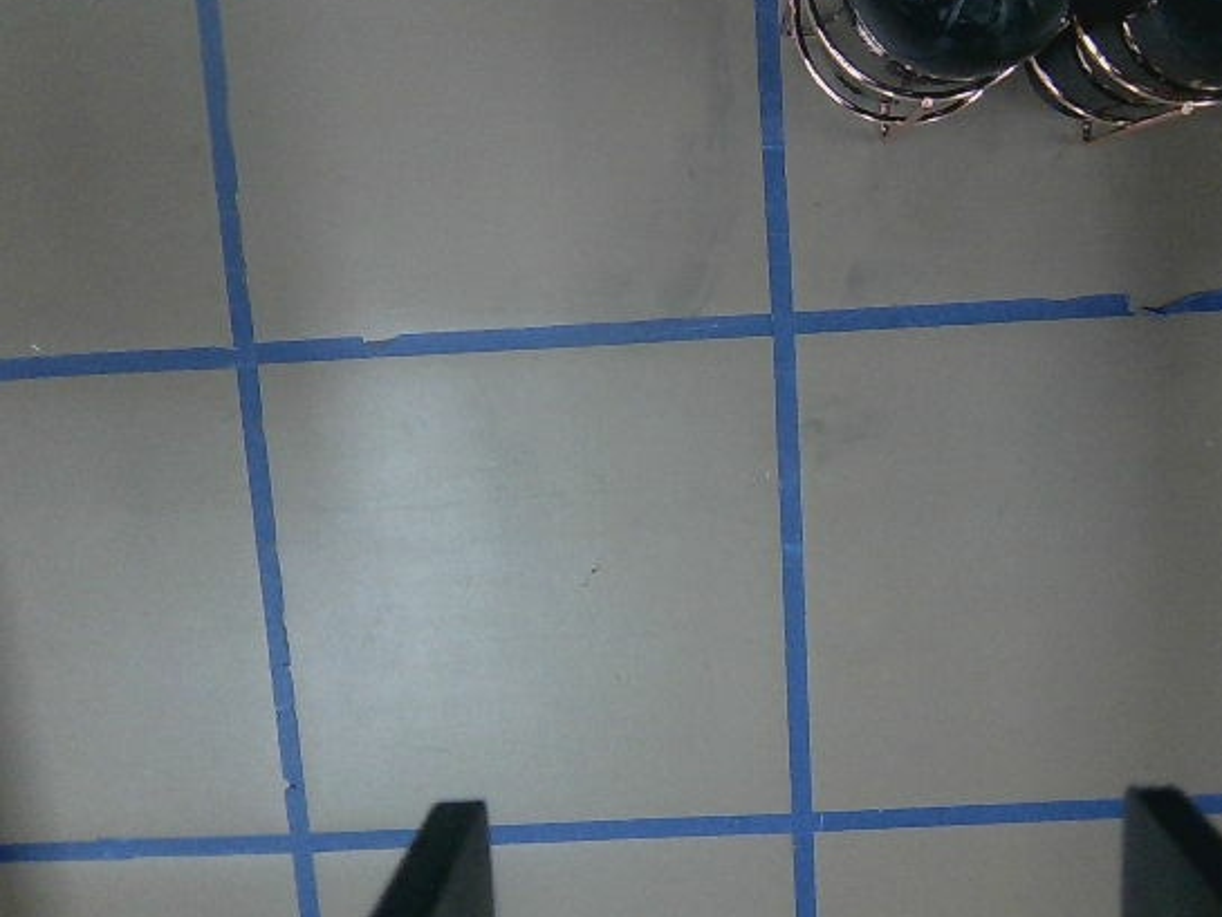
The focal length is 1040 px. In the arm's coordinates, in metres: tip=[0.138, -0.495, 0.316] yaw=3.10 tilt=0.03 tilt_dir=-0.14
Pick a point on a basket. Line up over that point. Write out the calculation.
Basket: pixel (864, 88)
Going straight down, the gripper lands at: (772, 497)
Offset right in the picture ≈ 0.041 m
Offset up in the picture ≈ 0.180 m
Picture right, in the arm's axes = (cos(yaw), sin(yaw)) = (cos(3.10), sin(3.10)) = (-0.999, 0.042)
Picture up, in the arm's axes = (-sin(yaw), cos(yaw)) = (-0.042, -0.999)
Move = offset right × picture right + offset up × picture up = 0.041 × (-0.999, 0.042) + 0.180 × (-0.042, -0.999) = (-0.049, -0.178) m
Goal = tip + move = (0.138, -0.495) + (-0.049, -0.178) = (0.089, -0.673) m
Distance to move = √((-0.049)² + (-0.178)²) = 0.185 m
Lined up already (within 0.02 m)? 0.185 ≥ 0.02, so no
